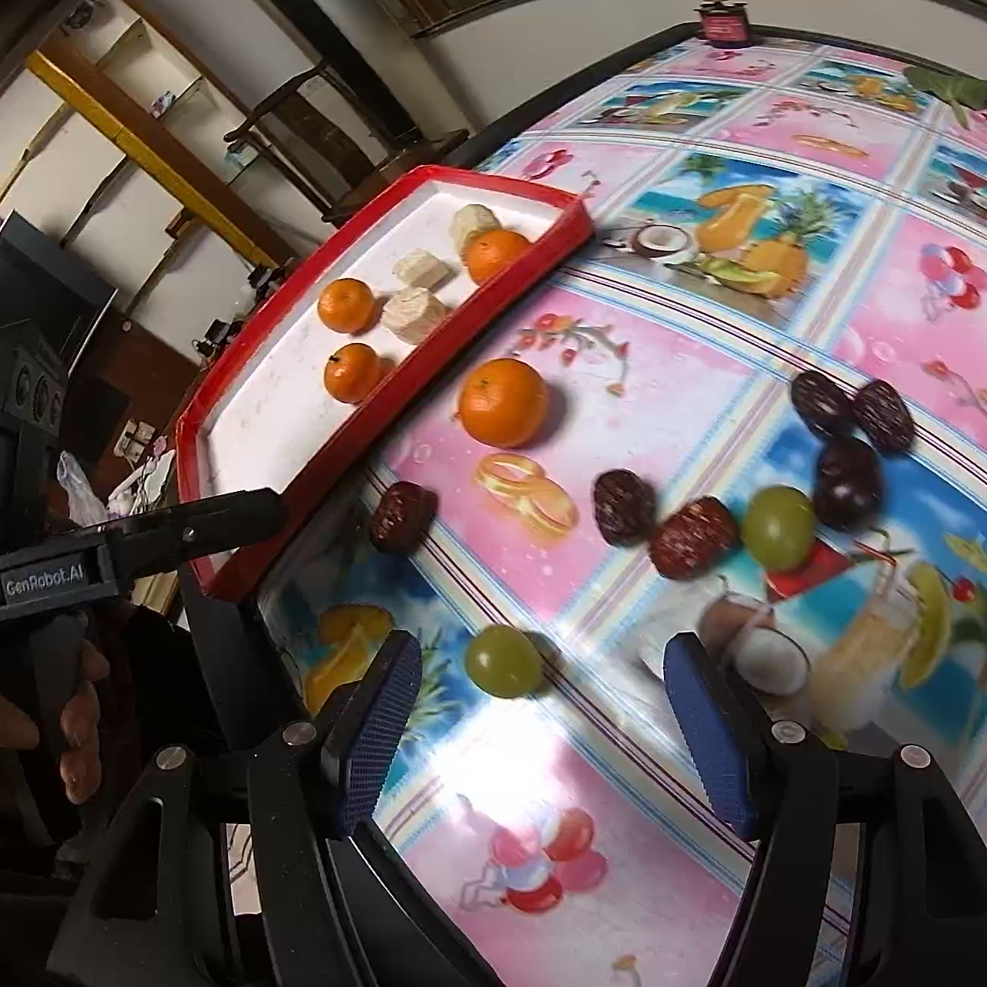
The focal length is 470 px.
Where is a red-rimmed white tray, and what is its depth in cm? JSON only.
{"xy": [260, 424], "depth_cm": 29.0}
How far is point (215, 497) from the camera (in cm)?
13.6
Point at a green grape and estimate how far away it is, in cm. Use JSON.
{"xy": [503, 662], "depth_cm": 14.6}
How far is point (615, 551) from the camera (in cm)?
16.3
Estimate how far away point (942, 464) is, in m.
0.121
